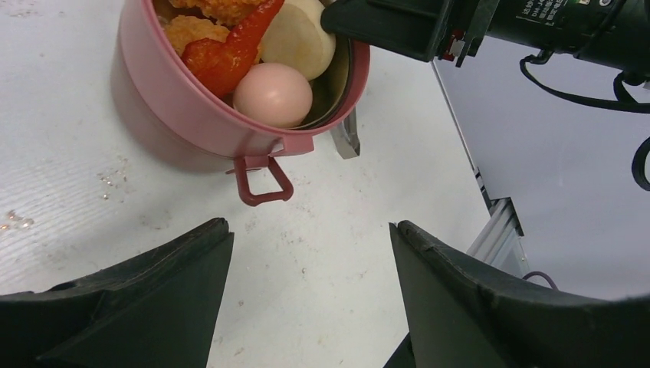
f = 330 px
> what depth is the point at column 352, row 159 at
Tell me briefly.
Along the camera's viewing axis, the point at column 352, row 159 is 17.2 in out.
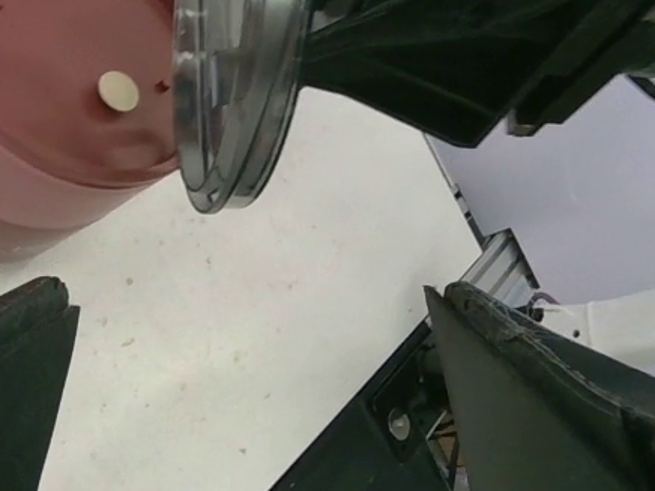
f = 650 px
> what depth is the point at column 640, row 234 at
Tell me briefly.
Along the camera's viewing axis, the point at column 640, row 234 is 32.6 in out.
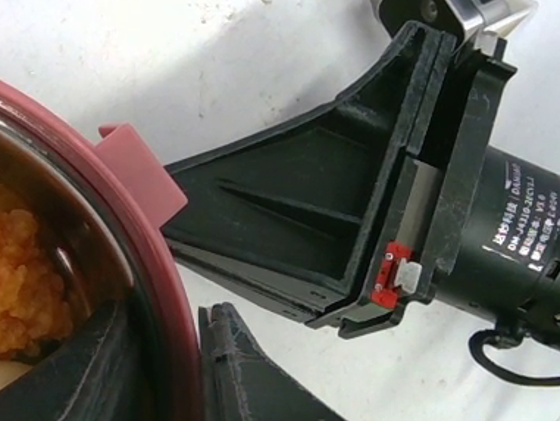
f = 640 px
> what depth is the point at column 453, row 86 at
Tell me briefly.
Along the camera's viewing axis, the point at column 453, row 86 is 8.5 in out.
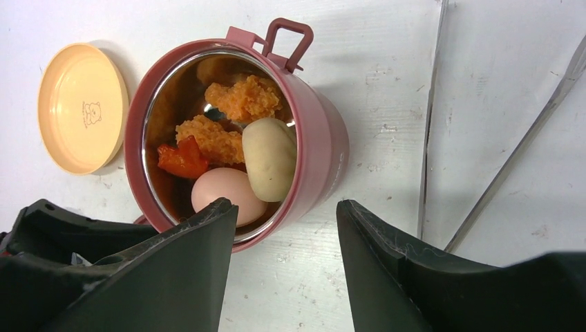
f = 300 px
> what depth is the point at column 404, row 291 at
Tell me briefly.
Along the camera's viewing axis, the point at column 404, row 291 is 2.6 in out.
